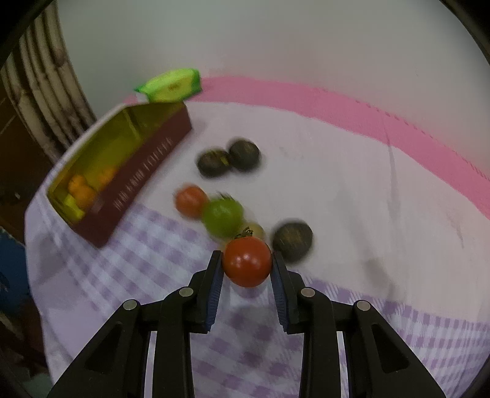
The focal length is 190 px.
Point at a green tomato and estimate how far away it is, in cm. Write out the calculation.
Location: (222, 219)
Edges: (201, 217), (242, 217)
Size in pixels = 242 - 201 = 41 px
True size ~ 3.5 cm
Depth = focal length * true size / size in pixels = 190 * 3.5 / 41 = 16.2 cm
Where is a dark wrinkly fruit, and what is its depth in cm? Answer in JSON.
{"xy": [293, 238], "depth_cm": 14.8}
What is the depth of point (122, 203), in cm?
18.9
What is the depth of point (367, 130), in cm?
25.9
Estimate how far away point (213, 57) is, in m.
0.372
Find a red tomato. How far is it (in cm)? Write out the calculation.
Location: (247, 259)
Edges: (247, 236), (247, 287)
Size in pixels = 287 - 236 = 51 px
True size ~ 3.1 cm
Depth = focal length * true size / size in pixels = 190 * 3.1 / 51 = 11.5 cm
